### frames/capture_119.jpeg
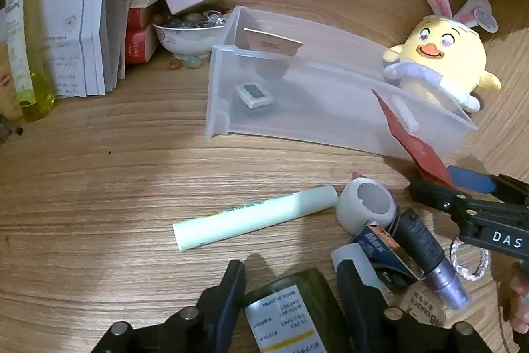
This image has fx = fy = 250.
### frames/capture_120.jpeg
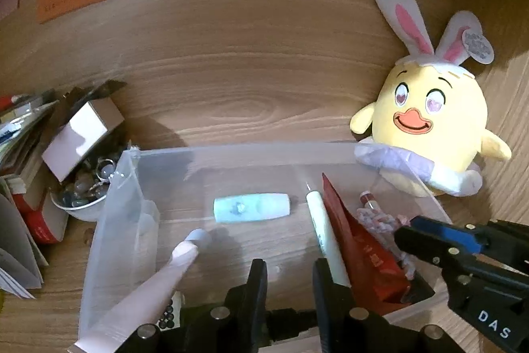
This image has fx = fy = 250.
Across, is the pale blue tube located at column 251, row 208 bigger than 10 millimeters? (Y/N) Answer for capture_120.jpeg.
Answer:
Y
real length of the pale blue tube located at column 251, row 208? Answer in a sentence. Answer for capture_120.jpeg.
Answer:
I'd put the pale blue tube located at column 251, row 208 at 74 millimeters.
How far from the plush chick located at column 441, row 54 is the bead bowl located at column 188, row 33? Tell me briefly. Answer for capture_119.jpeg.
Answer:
Somewhere around 348 millimeters.
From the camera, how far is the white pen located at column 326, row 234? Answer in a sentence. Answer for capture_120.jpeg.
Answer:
It's about 214 millimeters away.
